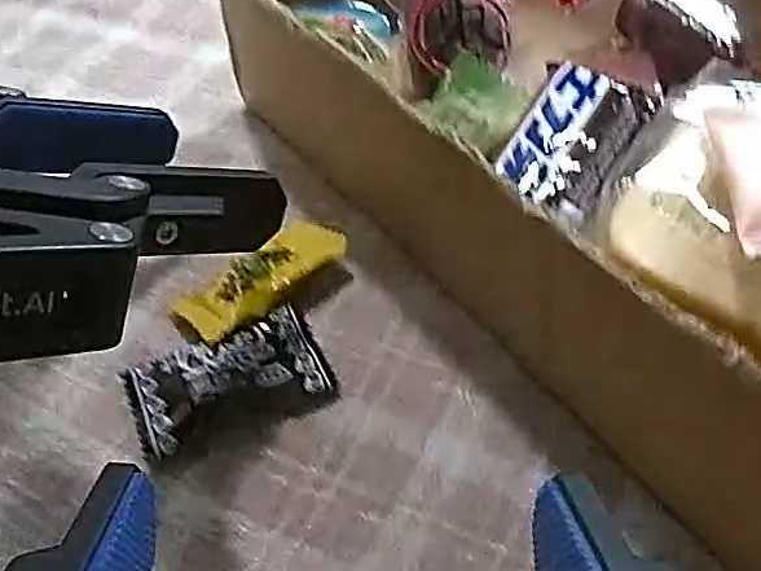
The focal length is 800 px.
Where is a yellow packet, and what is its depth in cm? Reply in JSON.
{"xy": [250, 289], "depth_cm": 20.7}
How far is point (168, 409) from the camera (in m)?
0.193
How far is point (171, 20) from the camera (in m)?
0.318
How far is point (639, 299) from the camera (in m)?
0.131
